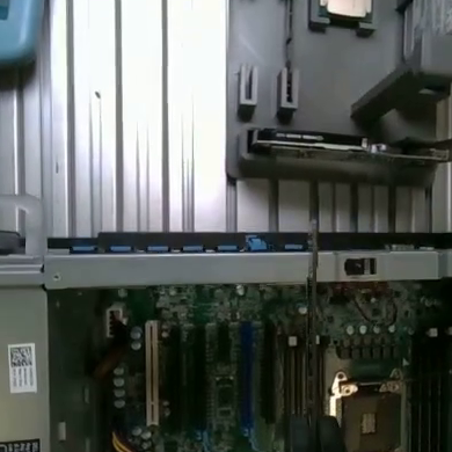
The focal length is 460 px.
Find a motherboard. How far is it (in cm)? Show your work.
Location: (204, 367)
Opposite edges: (104, 395), (412, 364)
Size in the image = √((412 − 104)² + (395 − 364)²) = 310 px
Real size ≈ 28.2 cm
Distance from the camera = focal length × real size ÷ size in the image = 460 × 28.2 ÷ 310 = 41.8 cm
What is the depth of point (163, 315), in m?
0.392
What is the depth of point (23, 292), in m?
0.235
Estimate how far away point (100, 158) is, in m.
0.397
